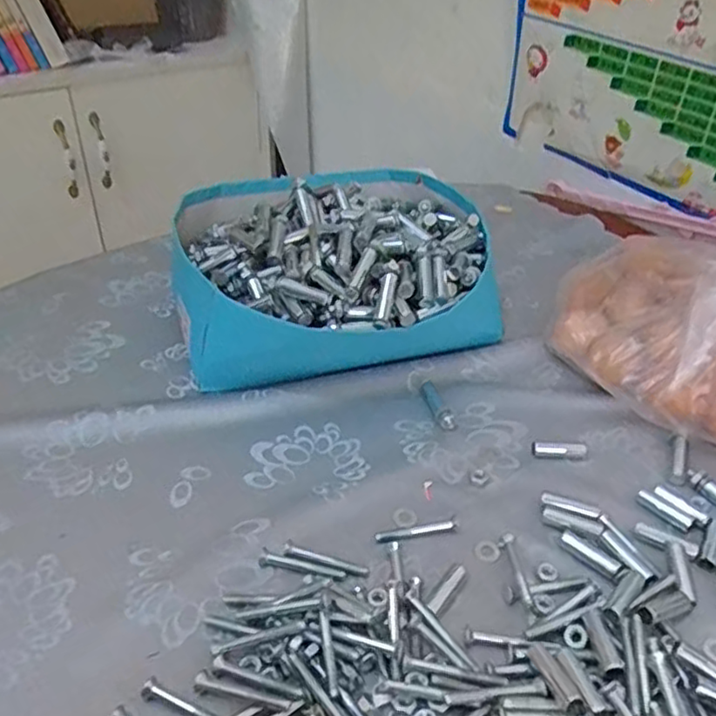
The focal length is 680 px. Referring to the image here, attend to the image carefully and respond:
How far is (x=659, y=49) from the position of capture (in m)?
0.741

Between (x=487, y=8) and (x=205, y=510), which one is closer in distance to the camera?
(x=205, y=510)

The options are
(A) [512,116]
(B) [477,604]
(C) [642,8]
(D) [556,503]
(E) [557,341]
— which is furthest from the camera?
(A) [512,116]

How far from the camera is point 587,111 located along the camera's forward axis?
0.844 meters

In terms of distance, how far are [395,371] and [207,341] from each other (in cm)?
16.0

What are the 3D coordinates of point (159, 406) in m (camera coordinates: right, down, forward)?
(-0.161, 0.039, 0.551)

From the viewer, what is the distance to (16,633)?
39.3 centimetres

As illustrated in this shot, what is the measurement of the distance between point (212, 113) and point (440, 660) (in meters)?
1.226

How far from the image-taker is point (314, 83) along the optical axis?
1374 mm

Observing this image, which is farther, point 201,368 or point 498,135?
point 498,135

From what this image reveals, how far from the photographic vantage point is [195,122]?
4.454 ft

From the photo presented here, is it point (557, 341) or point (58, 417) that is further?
point (557, 341)

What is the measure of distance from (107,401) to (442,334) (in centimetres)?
28.0

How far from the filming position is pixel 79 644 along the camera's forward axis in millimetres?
390

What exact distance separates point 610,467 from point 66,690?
0.385 metres

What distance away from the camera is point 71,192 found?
1.266 metres

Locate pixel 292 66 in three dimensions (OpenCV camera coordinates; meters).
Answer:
(-0.131, -0.580, 1.351)

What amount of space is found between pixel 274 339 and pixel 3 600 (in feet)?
0.813

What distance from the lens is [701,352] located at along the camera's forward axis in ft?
1.624

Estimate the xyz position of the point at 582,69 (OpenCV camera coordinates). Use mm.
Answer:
(274, -352, 828)

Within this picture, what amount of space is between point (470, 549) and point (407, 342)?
17.7cm

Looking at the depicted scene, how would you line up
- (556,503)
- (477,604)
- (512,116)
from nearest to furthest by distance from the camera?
(477,604) < (556,503) < (512,116)

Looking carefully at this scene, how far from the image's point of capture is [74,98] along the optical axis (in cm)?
119.3
